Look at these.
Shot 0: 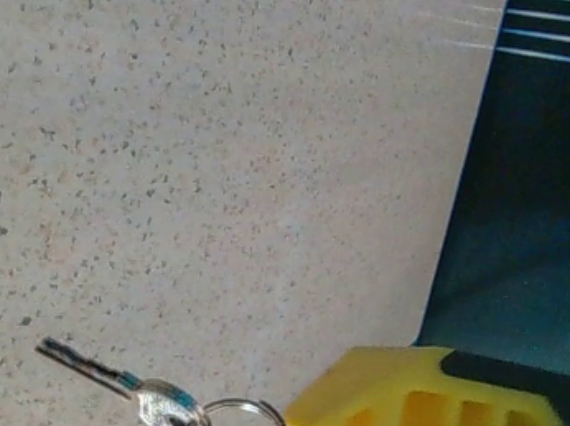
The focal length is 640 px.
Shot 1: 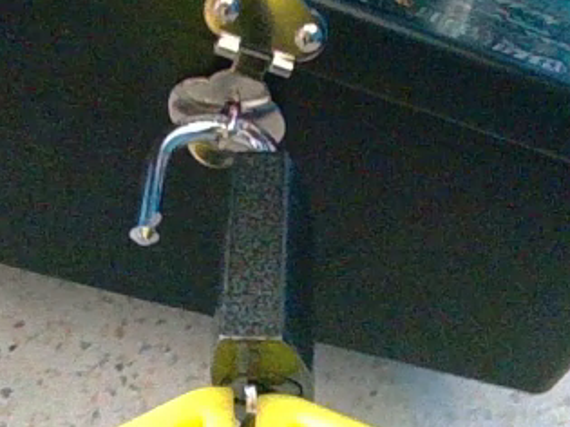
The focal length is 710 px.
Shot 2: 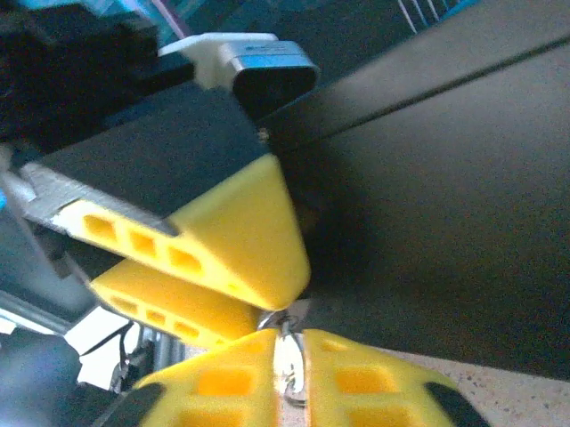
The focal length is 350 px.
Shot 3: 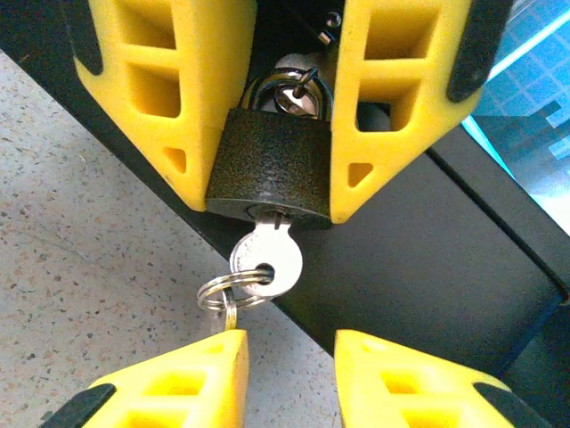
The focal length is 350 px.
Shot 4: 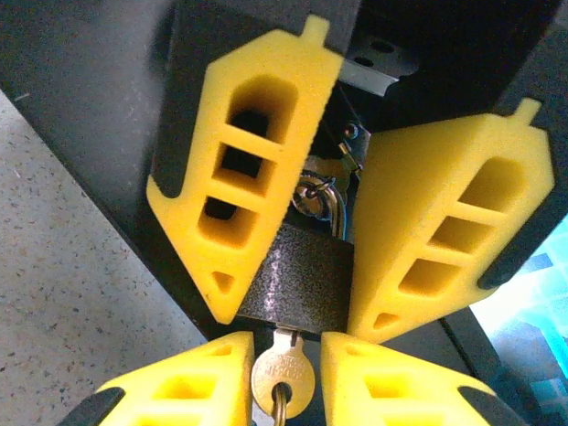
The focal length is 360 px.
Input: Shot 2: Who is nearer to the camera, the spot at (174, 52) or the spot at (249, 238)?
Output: The spot at (249, 238).
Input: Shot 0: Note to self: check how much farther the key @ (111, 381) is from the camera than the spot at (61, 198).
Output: 0.048 meters.
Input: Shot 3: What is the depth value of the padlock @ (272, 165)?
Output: 0.086 meters.
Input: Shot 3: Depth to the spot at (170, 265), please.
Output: 0.239 meters.
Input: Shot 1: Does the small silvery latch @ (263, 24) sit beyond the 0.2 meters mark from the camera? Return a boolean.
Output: False
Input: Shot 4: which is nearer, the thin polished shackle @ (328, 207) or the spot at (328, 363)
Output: The spot at (328, 363).
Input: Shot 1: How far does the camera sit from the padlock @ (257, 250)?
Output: 0.097 meters.
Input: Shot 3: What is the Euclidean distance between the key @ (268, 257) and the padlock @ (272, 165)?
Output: 0.023 meters.
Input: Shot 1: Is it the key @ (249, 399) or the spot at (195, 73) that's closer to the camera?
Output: The key @ (249, 399).
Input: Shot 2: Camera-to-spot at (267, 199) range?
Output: 0.088 meters.
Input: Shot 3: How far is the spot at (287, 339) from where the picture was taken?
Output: 0.273 meters.
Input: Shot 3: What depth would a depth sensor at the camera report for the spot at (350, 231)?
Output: 0.125 meters.
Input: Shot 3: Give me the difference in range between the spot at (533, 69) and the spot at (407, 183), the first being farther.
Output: 0.374 meters.
